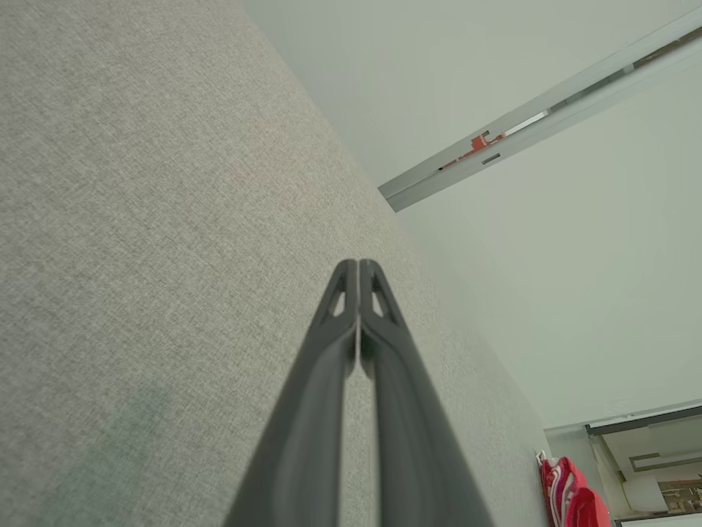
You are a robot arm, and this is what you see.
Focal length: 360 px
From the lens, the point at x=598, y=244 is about 30in away.
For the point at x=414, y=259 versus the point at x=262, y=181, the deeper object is the point at x=414, y=259.
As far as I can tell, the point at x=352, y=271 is 4in from the camera.
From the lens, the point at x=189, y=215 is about 7in away.
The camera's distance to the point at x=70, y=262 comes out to 5in.
